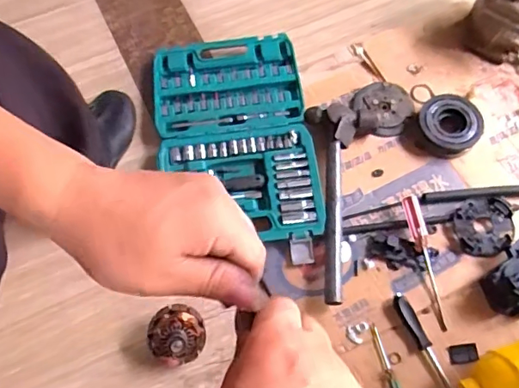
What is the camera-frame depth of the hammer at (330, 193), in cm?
78.8
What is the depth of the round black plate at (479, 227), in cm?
78.3
